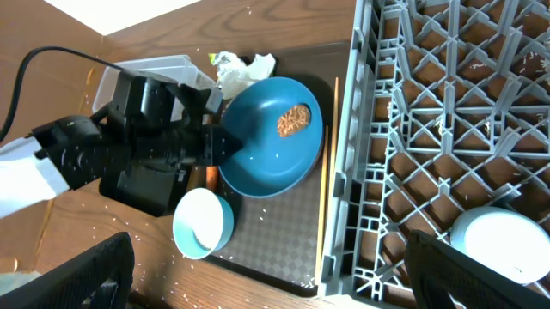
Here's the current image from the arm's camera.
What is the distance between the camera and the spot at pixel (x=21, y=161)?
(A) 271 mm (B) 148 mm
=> A
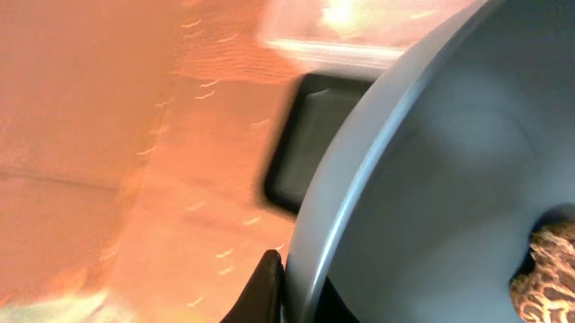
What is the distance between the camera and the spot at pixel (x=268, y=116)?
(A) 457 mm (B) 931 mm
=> A
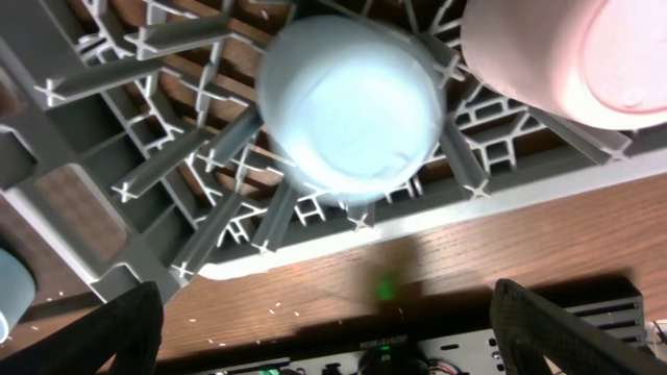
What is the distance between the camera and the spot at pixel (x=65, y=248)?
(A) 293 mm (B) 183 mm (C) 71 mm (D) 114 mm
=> B
